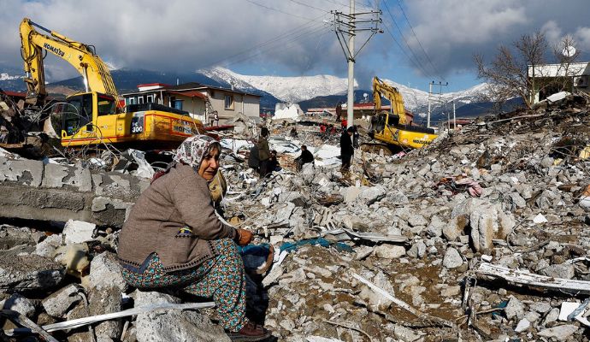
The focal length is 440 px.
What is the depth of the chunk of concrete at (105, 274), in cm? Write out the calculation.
Endpoints: (105, 251), (105, 288)
Real size ~ 25.2 cm
Size in the image = 288 - 251 = 37 px
Distance = focal length * real size / size in the image = 440 * 25.2 / 37 = 299.7 cm
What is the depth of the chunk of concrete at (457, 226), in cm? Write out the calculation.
Endpoints: (467, 215), (445, 238)
Real size ~ 34.8 cm
Size in the image = sqrt((467 - 445)**2 + (238 - 215)**2) = 32 px
Distance = focal length * real size / size in the image = 440 * 34.8 / 32 = 478.5 cm
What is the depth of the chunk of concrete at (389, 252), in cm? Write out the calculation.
Endpoints: (374, 249), (405, 253)
Real size ~ 34.2 cm
Size in the image = sqrt((405 - 374)**2 + (253 - 249)**2) = 31 px
Distance = focal length * real size / size in the image = 440 * 34.2 / 31 = 485.4 cm
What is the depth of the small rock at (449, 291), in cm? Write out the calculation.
Endpoints: (440, 291), (460, 290)
Real size ~ 17.4 cm
Size in the image = sqrt((460 - 440)**2 + (291 - 290)**2) = 20 px
Distance = focal length * real size / size in the image = 440 * 17.4 / 20 = 382.8 cm
